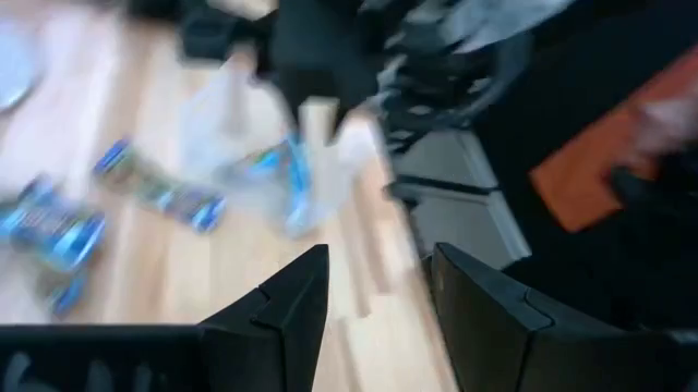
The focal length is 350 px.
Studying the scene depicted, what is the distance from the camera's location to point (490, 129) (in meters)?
2.460

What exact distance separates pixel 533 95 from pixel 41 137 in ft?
7.833

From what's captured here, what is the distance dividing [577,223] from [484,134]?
921 mm

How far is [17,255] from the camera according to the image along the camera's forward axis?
30.0 centimetres

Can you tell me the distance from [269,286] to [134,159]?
14.78 inches

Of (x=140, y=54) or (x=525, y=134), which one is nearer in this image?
(x=140, y=54)

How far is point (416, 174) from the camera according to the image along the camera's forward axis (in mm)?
2100

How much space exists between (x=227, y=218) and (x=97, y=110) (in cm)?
20.0

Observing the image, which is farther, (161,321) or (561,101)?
(561,101)

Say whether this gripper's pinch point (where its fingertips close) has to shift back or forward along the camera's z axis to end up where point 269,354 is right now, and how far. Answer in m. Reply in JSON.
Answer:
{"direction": "back", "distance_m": 0.057}

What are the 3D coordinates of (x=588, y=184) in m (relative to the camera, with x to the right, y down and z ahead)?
(1.218, -0.078, 1.802)

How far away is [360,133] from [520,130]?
1.947m

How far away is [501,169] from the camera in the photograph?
2333 mm

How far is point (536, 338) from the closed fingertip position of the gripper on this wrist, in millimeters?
56

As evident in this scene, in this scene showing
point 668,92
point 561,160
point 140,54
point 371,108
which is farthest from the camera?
point 561,160

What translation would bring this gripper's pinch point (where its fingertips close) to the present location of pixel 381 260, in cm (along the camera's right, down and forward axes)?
(3.0, 6.4, 37.0)

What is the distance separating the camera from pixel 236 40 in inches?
9.23

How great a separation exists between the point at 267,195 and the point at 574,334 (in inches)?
16.67

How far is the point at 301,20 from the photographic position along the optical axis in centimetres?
19.8

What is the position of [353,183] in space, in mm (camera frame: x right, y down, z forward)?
(3, -25, 540)

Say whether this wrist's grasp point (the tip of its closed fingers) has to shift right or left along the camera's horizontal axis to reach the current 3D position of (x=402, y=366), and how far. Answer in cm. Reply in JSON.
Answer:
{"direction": "right", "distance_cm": 4.9}

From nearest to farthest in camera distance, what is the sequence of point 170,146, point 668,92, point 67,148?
point 67,148 → point 170,146 → point 668,92

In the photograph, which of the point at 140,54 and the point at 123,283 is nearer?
the point at 123,283

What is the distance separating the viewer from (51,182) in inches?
13.52

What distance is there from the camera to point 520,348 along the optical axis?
0.061 m

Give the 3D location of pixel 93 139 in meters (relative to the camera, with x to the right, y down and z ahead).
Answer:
(-0.287, -0.066, 0.388)

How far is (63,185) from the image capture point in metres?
0.347
